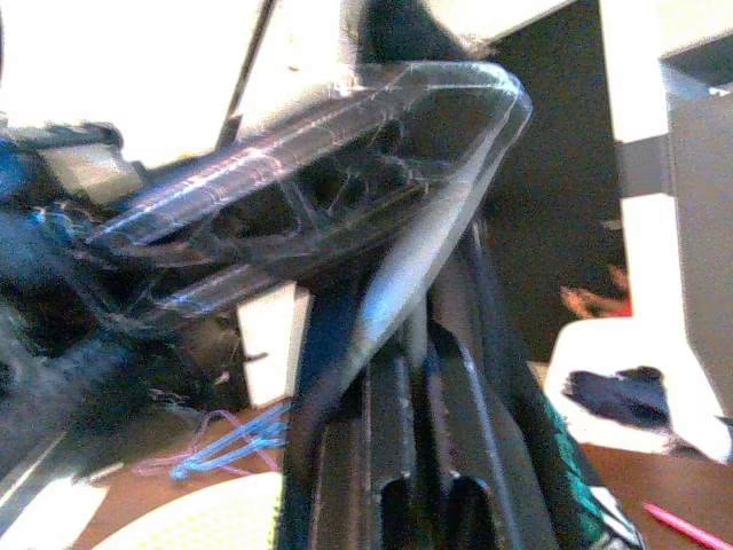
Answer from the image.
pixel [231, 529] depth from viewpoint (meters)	0.484
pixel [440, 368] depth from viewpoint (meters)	0.072
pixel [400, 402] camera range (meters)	0.067
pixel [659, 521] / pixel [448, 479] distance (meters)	0.574
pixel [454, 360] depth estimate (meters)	0.073
